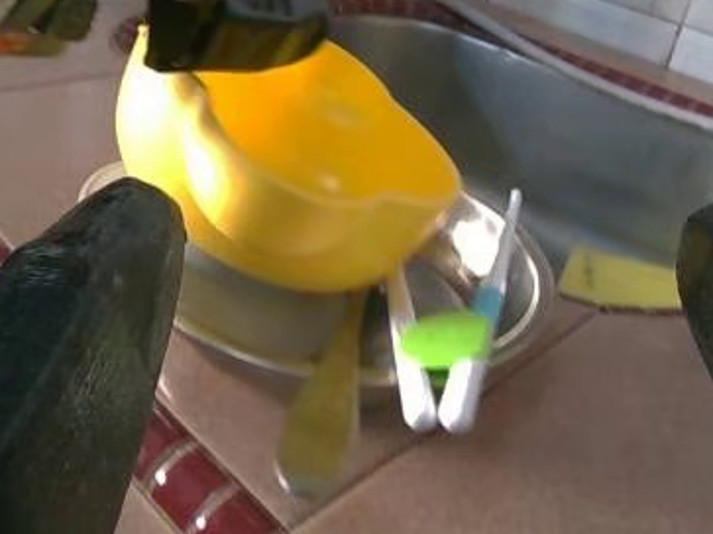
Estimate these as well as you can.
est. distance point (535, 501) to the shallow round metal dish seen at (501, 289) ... 6cm
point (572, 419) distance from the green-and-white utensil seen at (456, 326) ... 7cm
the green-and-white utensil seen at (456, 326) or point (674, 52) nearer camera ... the green-and-white utensil seen at (456, 326)
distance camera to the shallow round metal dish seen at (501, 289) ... 24cm
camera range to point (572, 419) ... 25cm
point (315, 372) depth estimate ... 21cm
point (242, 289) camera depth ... 23cm
